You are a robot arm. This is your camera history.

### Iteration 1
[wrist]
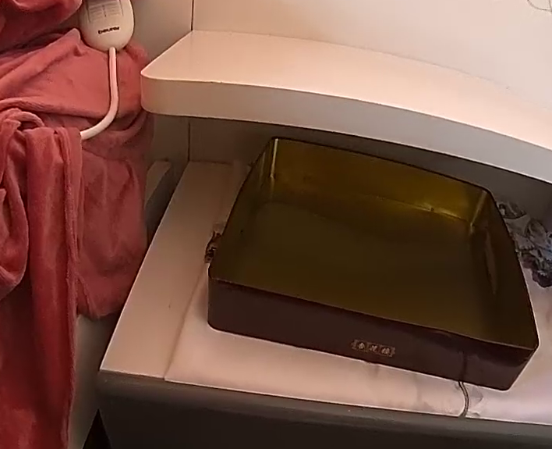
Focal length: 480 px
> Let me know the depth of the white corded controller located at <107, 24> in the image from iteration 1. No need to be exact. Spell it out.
Four hundred forty-nine millimetres
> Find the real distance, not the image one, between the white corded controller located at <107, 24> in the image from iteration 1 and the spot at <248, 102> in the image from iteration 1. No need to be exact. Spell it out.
Two hundred seven millimetres

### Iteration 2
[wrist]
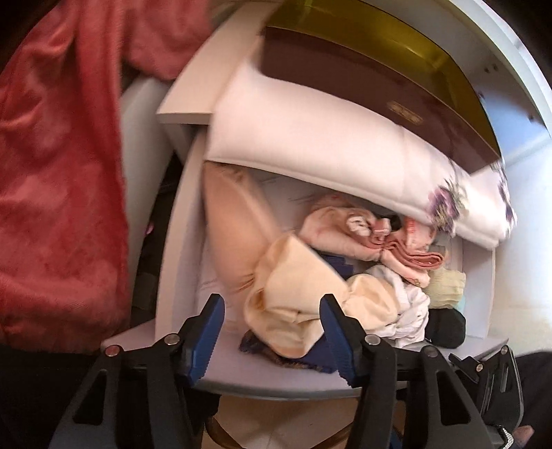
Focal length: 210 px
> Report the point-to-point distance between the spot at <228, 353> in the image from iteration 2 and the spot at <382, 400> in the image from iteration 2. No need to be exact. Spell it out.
Two hundred eighteen millimetres
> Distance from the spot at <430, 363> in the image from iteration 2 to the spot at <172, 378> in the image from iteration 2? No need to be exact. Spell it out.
Ninety-three millimetres
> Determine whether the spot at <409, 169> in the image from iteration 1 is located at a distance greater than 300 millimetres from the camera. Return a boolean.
True
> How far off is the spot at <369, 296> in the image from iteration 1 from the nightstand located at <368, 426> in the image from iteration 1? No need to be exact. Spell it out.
One hundred fifty-two millimetres
